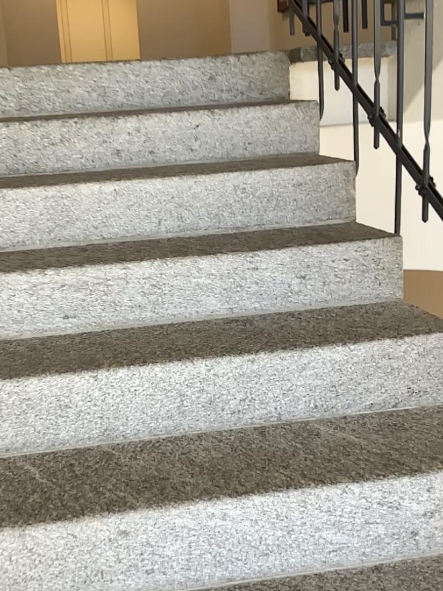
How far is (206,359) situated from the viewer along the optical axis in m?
1.71

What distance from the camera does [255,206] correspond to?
88.9 inches

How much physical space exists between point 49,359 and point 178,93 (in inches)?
48.3

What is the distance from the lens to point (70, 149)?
2.41m

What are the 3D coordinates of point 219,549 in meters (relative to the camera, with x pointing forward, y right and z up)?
(1.45, 0.00, -0.42)

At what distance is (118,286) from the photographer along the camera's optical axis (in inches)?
76.4

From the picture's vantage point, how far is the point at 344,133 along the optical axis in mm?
2647

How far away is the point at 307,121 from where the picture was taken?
2528 millimetres

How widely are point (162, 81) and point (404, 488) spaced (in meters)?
1.63

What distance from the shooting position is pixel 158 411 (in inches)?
66.5

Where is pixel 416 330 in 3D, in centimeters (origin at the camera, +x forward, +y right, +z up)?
(183, 41, -7)

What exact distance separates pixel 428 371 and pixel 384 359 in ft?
0.33

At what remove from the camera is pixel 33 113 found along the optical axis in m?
2.56

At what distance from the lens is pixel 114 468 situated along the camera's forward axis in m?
1.58

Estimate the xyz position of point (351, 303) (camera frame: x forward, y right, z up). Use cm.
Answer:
(201, 30, -2)

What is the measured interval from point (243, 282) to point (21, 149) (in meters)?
0.82
